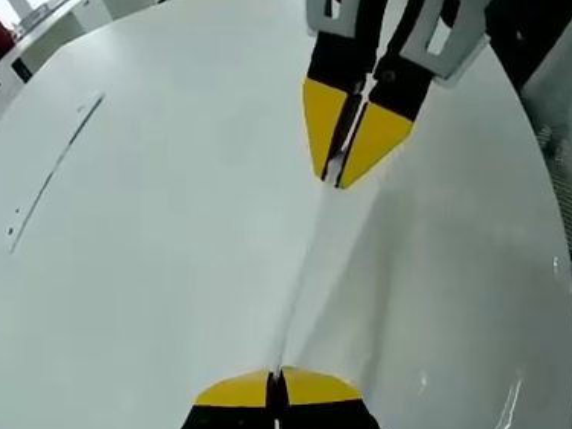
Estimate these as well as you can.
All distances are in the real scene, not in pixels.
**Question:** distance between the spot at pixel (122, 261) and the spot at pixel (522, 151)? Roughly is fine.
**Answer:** 14 inches

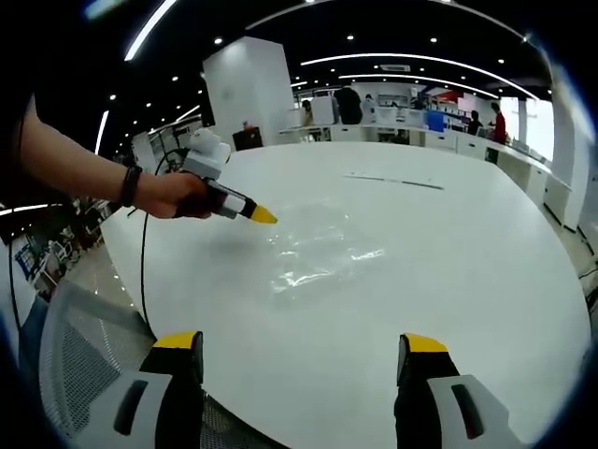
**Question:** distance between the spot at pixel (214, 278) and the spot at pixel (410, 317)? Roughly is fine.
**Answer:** 11 inches

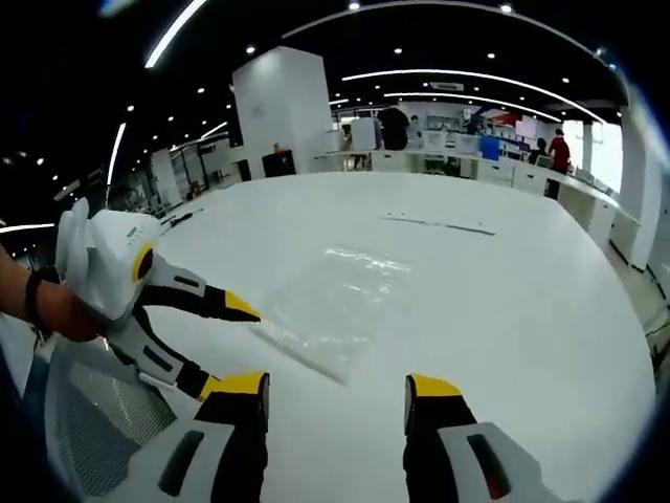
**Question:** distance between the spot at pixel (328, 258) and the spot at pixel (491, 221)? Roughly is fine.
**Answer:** 17 inches

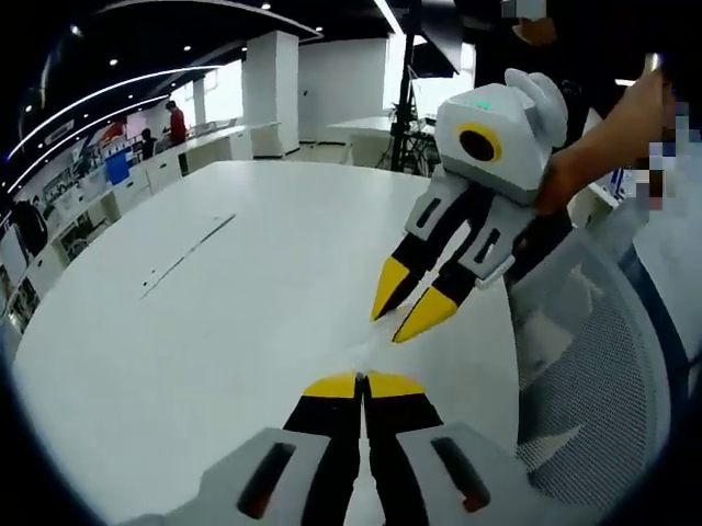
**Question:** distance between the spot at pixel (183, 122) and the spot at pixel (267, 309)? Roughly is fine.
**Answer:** 165 inches

